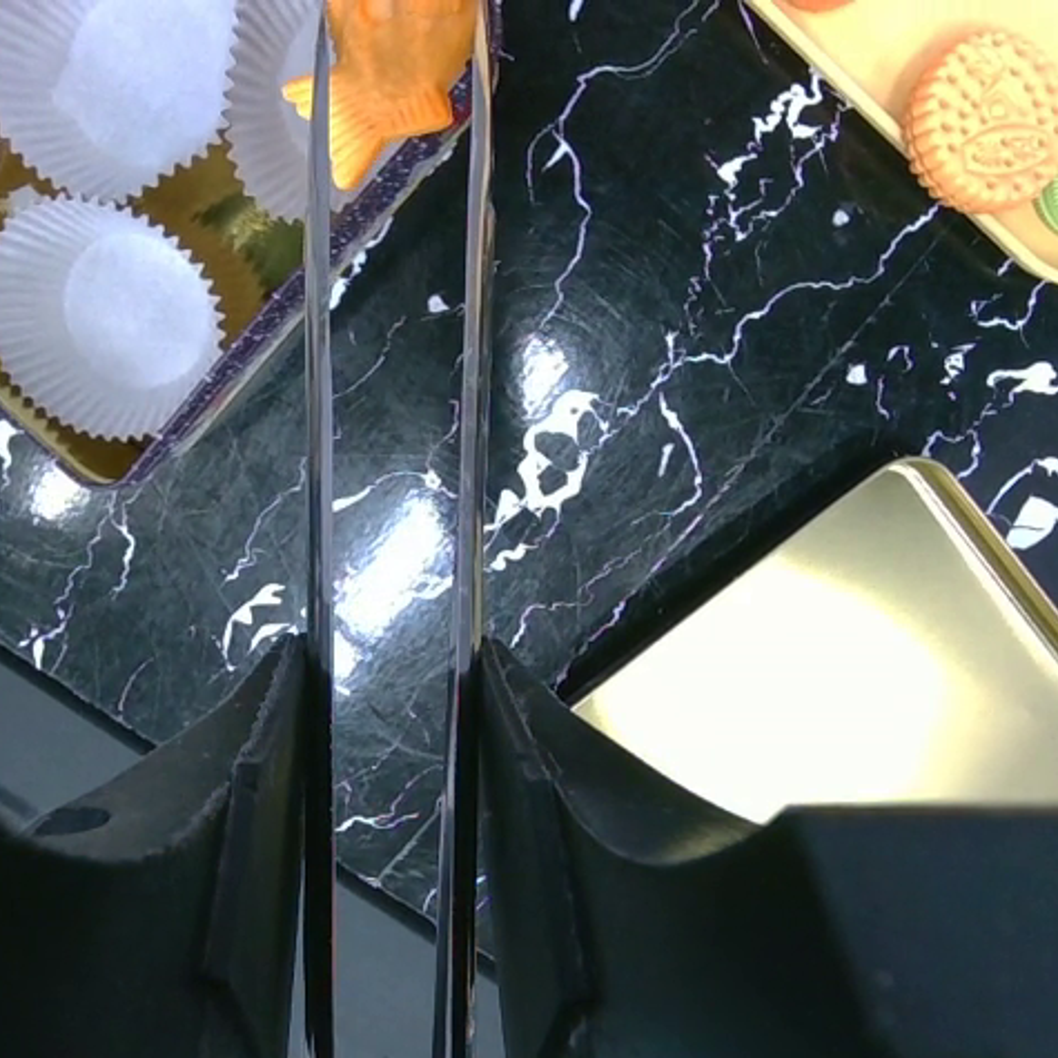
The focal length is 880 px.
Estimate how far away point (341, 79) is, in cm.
19.3
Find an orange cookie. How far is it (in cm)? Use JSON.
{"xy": [990, 110], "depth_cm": 23.4}
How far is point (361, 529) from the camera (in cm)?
30.6
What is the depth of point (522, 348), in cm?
28.4
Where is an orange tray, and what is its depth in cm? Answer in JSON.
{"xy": [872, 45], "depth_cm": 24.7}
